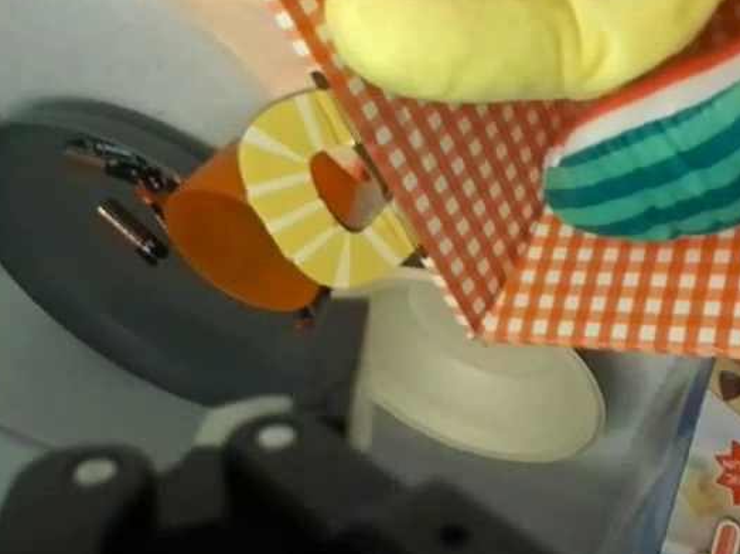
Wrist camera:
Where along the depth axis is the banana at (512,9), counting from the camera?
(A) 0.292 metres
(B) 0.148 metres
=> A
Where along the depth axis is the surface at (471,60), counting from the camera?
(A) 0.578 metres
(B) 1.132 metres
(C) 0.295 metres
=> C
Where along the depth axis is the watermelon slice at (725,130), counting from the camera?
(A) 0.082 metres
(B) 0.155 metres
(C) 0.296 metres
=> C
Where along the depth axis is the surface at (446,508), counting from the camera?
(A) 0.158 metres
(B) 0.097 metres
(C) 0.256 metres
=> B
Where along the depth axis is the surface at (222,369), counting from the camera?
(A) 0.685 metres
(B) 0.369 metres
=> A
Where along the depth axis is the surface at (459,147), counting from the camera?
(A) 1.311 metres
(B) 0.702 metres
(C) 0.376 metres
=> C
